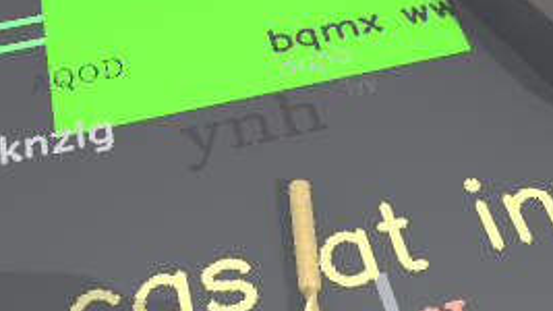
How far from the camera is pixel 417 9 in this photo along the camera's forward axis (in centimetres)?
25.4

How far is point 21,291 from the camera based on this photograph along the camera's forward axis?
0.20m

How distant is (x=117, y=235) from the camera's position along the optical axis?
209 millimetres

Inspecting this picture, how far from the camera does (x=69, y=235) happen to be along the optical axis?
21.0 centimetres

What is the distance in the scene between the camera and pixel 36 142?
23.0 cm

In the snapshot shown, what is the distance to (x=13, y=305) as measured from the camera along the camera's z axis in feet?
0.65

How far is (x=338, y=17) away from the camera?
254mm
